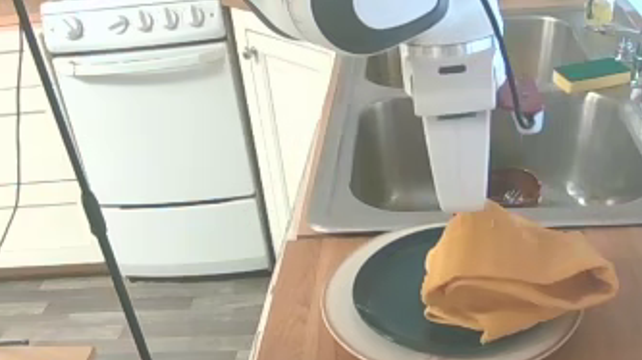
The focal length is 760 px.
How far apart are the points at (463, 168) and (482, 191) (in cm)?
2.5
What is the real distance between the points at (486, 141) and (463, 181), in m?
0.036
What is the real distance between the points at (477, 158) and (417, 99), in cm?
6.5
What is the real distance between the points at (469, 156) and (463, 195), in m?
0.032
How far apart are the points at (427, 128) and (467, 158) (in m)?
0.040
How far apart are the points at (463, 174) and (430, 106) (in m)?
0.058
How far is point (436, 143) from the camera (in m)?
0.588
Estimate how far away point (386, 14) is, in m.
0.549
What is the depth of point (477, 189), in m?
0.594
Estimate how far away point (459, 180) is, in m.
0.593
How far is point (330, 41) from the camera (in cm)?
55.9
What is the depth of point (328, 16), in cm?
54.4
